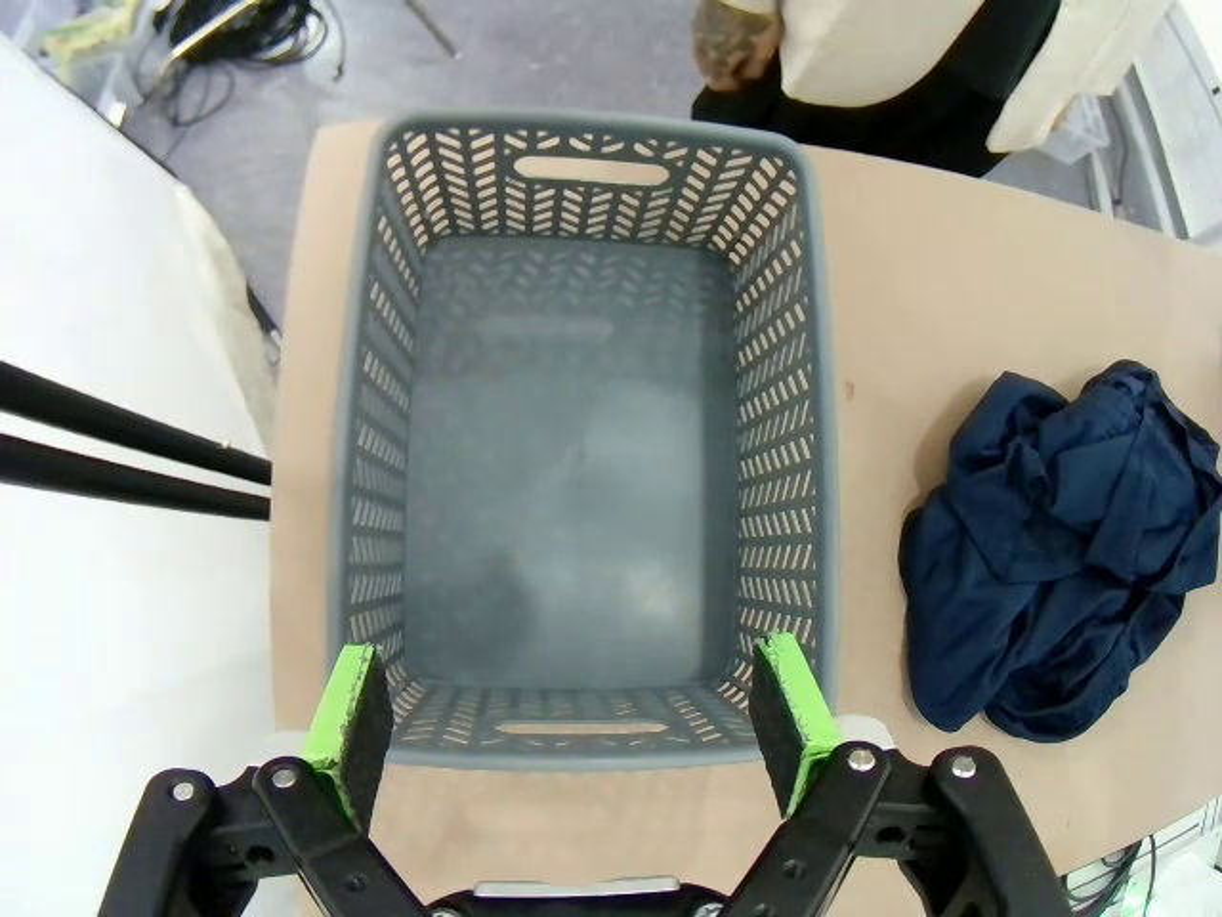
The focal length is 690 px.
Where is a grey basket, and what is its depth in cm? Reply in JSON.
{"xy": [587, 430], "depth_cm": 42.0}
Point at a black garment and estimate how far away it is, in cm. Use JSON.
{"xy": [936, 125], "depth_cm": 60.4}
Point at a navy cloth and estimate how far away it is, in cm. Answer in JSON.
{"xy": [1058, 549], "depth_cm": 40.6}
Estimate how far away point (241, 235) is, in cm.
130.0
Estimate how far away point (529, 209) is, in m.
0.40
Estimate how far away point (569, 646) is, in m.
0.40
